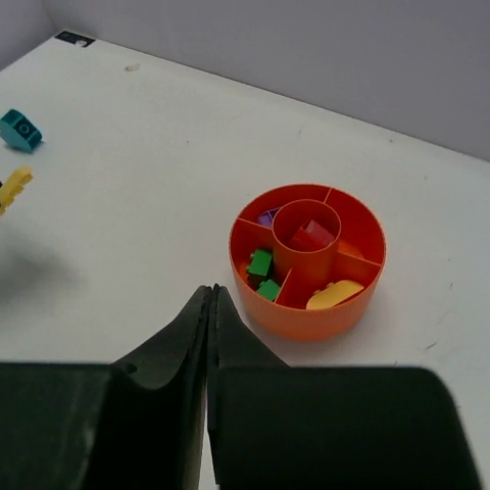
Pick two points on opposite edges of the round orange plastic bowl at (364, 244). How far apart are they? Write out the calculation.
Actual span ≈ 15.9 cm
Opposite edges: (273, 332), (331, 188)
Span in the image = sqrt((331 - 273)^2 + (332 - 188)^2) = 155 px
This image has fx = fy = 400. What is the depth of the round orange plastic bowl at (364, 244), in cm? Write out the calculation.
Distance from the camera = focal length * actual span / span in the image = 400 * 15.9 / 155 = 41.0 cm
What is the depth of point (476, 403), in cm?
37.0
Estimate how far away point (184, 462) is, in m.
0.069
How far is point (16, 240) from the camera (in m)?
0.555
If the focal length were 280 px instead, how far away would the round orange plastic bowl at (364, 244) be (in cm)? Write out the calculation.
Distance from the camera = focal length * actual span / span in the image = 280 * 15.9 / 155 = 28.7 cm
